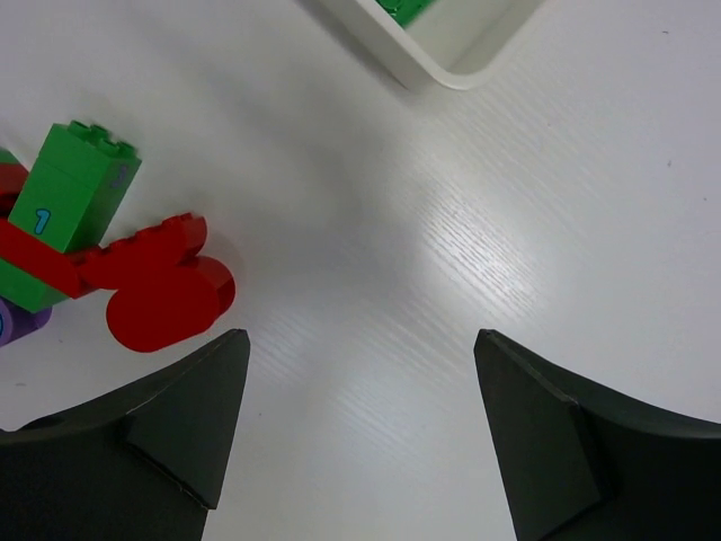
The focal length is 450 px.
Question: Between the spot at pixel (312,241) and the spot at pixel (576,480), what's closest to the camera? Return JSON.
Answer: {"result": "spot at pixel (576,480)"}

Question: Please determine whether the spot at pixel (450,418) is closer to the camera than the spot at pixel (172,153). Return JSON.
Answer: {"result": false}

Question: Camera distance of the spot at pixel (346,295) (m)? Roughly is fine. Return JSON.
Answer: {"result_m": 0.26}

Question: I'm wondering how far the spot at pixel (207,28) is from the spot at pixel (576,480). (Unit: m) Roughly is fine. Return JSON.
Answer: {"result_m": 0.26}

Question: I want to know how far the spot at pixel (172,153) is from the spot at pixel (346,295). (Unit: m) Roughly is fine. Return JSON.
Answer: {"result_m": 0.13}

